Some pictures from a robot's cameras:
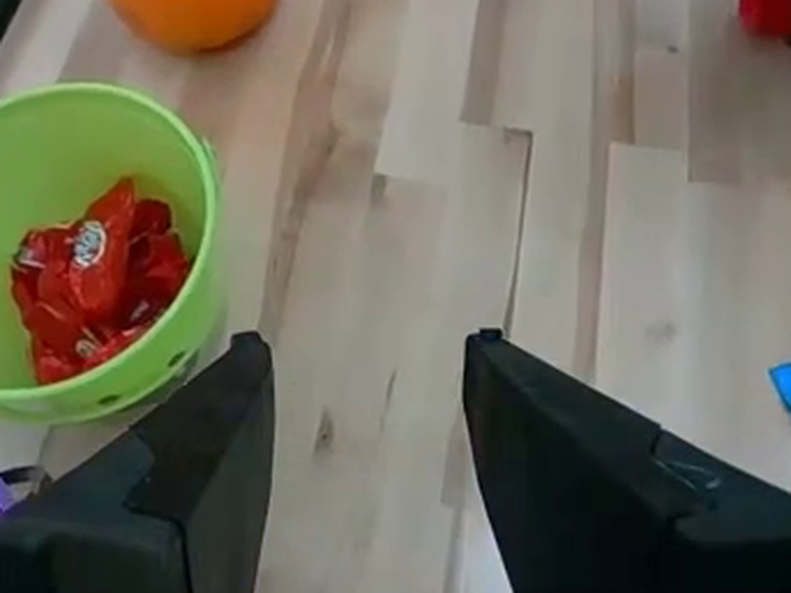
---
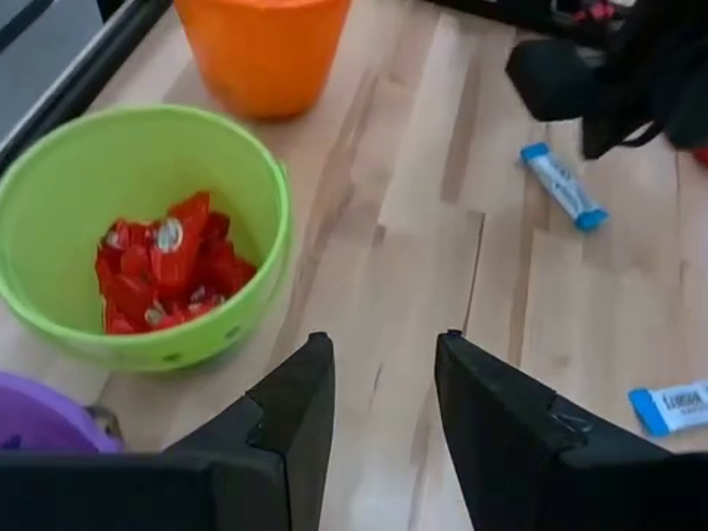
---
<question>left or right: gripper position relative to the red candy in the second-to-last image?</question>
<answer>right</answer>
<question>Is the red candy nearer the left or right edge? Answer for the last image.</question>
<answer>left</answer>
